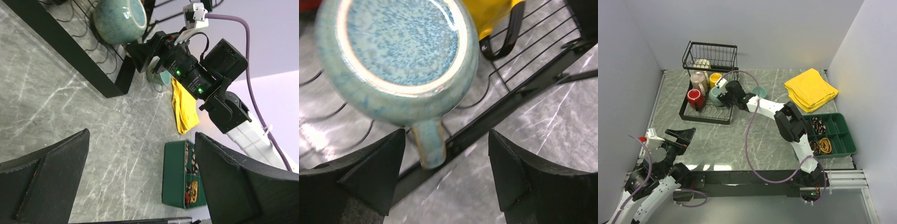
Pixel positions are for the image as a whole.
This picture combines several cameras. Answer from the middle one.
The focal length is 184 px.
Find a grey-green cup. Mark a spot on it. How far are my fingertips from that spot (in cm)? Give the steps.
Where the fingertips would meet: pixel (445, 134), depth ≈ 14.9 cm
Grey-green cup: pixel (399, 51), depth ≈ 10.0 cm
Ahead = object depth - fingertip depth = 10.0 - 14.9 = -4.9 cm
Right of the fingertips ≈ -2.3 cm
Down from the fingertips ≈ -5.1 cm
Total distance = sqrt(ahead^2 + right^2 + down^2) = sqrt((-4.9)^2 + (-2.3)^2 + (-5.1)^2) = 7.4 cm
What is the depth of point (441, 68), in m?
0.106
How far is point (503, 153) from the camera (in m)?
0.101
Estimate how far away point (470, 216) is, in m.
0.225
